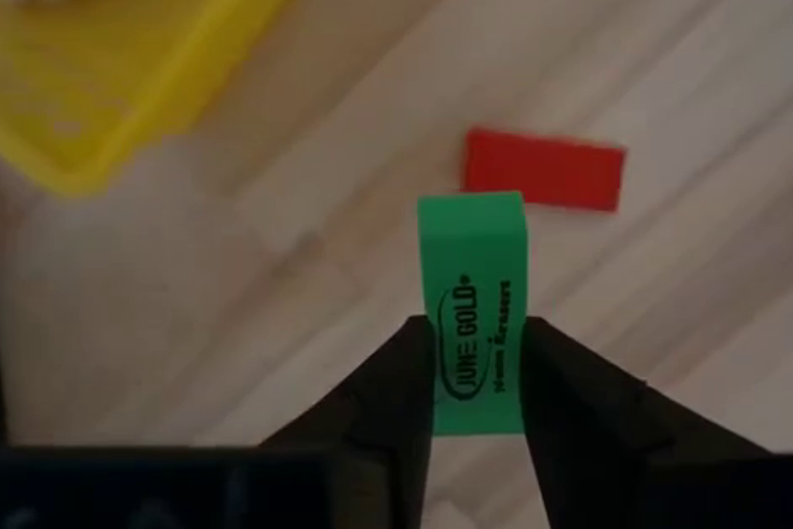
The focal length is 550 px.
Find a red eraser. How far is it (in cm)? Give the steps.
Pixel: (542, 169)
Opposite edges: (462, 160), (619, 180)
Apparent span = sqrt((619 - 462)^2 + (180 - 160)^2) = 158 px
True span: about 4.8 cm
Distance = focal length * true span / apparent span = 550 * 4.8 / 158 = 16.7 cm
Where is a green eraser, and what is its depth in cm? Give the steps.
Pixel: (472, 325)
Opposite edges: (471, 195), (479, 434)
Apparent span = sqrt((479 - 471)^2 + (434 - 195)^2) = 239 px
True span: about 4.6 cm
Distance = focal length * true span / apparent span = 550 * 4.6 / 239 = 10.6 cm
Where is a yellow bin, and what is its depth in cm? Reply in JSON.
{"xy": [111, 63], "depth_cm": 14.8}
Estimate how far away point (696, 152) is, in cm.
17.1
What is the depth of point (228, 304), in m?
0.169
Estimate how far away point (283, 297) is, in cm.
17.0
